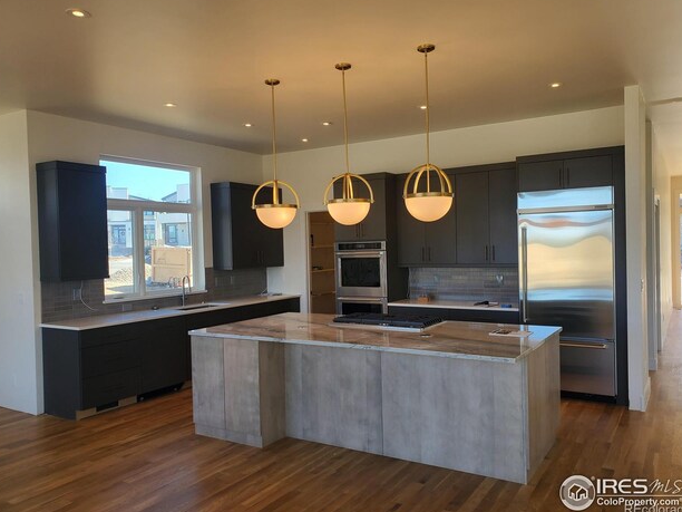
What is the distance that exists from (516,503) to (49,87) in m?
4.55

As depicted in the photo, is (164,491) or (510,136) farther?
(510,136)

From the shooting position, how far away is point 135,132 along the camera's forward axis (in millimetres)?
6057

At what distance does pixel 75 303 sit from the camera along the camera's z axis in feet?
18.0

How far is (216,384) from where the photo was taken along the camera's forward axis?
14.5 ft

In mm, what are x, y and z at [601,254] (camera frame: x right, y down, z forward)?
(2427, -11, 5075)

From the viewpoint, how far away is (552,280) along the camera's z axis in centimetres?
532

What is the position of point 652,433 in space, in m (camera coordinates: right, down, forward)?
(2.46, 1.40, 4.32)

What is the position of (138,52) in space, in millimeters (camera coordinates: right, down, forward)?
(-1368, -1372, 3660)

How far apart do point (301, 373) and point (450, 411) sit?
4.12 feet

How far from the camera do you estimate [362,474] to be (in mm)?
3657

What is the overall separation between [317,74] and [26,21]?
196 centimetres

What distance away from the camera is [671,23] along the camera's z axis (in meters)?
3.35

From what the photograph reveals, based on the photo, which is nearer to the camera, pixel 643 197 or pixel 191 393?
pixel 643 197

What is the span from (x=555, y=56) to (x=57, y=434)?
5015mm

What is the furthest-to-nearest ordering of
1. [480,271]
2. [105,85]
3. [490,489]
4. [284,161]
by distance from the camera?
[284,161] → [480,271] → [105,85] → [490,489]

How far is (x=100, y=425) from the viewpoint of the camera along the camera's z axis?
4877 millimetres

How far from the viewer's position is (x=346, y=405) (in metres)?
4.11

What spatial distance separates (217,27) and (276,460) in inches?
116

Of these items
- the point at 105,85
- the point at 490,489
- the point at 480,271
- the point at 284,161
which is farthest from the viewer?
the point at 284,161

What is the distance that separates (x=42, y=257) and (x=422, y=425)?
3856 mm

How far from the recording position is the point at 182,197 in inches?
267

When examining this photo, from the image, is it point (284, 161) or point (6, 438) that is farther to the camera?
point (284, 161)
